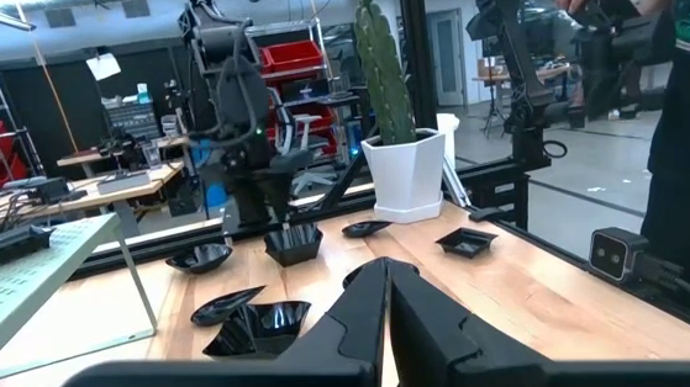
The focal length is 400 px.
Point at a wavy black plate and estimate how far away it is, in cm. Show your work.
Pixel: (215, 311)
Edge pixels: (194, 322), (263, 288)
Apparent size = √((263 − 194)² + (322 − 288)²) = 77 px
Actual size ≈ 9.7 cm
Depth = focal length × actual size / apparent size = 400 × 9.7 / 77 = 50.4 cm
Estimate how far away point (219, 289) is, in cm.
56.5
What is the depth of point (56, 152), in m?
3.31
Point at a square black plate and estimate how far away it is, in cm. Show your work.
Pixel: (467, 242)
Edge pixels: (443, 237), (488, 247)
Apparent size = √((488 − 443)² + (247 − 237)²) = 46 px
Actual size ≈ 6.6 cm
Depth = focal length × actual size / apparent size = 400 × 6.6 / 46 = 57.4 cm
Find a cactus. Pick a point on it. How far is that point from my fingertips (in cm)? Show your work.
Where the fingertips would meet: pixel (388, 285), depth ≈ 11.0 cm
Cactus: pixel (388, 90), depth ≈ 65.6 cm
Forward = object depth − fingertip depth = 65.6 − 11.0 = 54.6 cm
Right of the fingertips ≈ 5.0 cm
Down from the fingertips ≈ -22.5 cm
Total distance = √(forward² + right² + down²) = √(54.6² + 5.0² + (-22.5)²) = 59.3 cm
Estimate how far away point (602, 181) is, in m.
3.19
